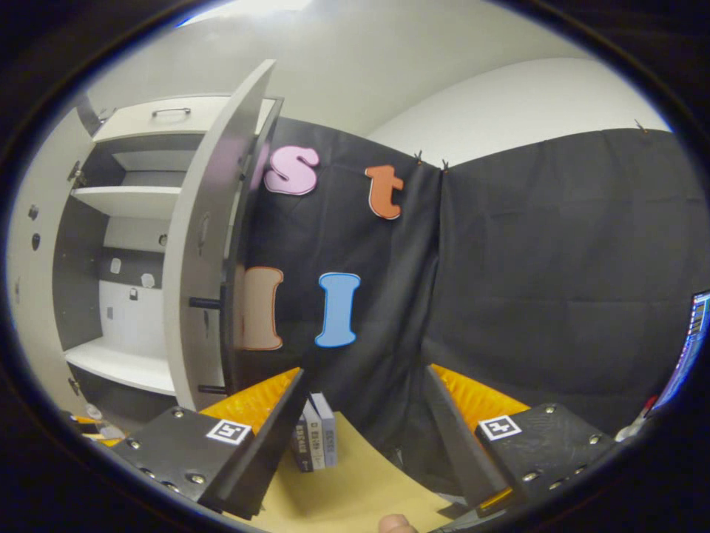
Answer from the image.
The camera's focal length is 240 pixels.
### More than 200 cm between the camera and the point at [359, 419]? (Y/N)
N

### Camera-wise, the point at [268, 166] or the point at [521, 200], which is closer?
point at [521, 200]

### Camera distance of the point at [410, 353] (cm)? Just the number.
93.7

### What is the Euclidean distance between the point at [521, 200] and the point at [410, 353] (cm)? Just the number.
81.7

